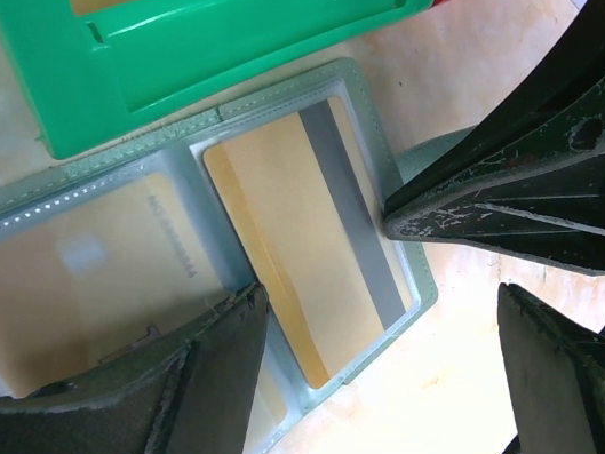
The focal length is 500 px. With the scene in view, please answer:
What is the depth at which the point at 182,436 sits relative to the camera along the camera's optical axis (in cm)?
9.0

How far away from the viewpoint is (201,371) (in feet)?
0.32

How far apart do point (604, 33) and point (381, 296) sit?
0.373ft

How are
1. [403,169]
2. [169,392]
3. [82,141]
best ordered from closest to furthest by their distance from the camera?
1. [169,392]
2. [82,141]
3. [403,169]

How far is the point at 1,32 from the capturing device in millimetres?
84

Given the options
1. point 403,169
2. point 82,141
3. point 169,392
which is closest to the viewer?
point 169,392

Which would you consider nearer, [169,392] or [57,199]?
[169,392]

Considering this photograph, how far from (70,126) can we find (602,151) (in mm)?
119

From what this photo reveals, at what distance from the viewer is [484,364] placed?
0.740ft

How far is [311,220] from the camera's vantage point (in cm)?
16.9

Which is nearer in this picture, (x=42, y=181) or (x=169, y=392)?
(x=169, y=392)

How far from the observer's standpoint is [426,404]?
205 mm

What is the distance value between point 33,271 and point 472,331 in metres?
0.17

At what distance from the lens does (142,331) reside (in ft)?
0.48

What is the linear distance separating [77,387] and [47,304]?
61 mm

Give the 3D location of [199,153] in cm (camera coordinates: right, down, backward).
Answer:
(-2.9, -2.1, -15.0)

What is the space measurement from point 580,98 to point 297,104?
0.09 meters

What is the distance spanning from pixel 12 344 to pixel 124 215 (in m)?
0.04

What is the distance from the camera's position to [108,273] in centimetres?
14.1

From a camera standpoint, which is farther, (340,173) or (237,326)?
(340,173)

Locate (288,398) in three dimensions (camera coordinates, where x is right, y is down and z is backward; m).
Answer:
(-0.004, 0.057, -0.167)

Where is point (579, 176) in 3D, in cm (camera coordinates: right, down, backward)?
(8.4, -1.5, -13.8)

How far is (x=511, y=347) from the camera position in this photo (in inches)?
4.94
